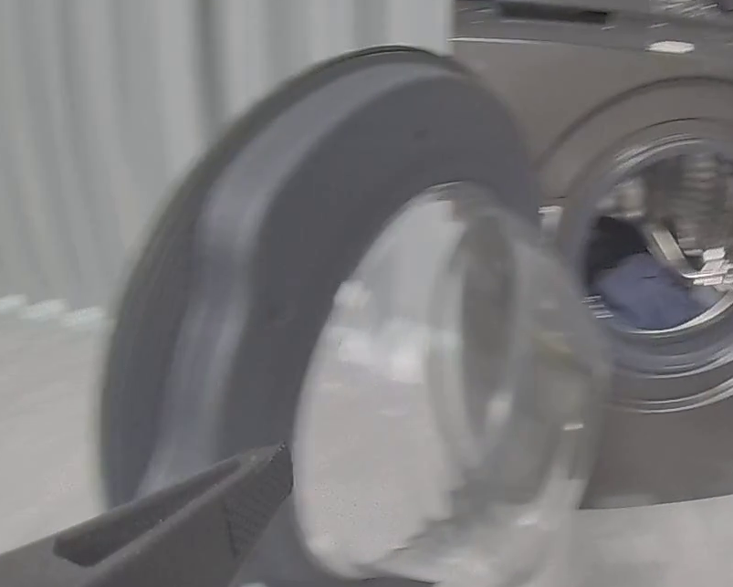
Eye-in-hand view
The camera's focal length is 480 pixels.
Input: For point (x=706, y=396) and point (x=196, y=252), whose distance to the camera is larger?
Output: point (x=706, y=396)
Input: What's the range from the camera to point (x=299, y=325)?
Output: approx. 8.5 inches
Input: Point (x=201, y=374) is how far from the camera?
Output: approx. 7.6 inches
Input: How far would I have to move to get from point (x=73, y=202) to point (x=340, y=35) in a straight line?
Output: approx. 34.7 inches
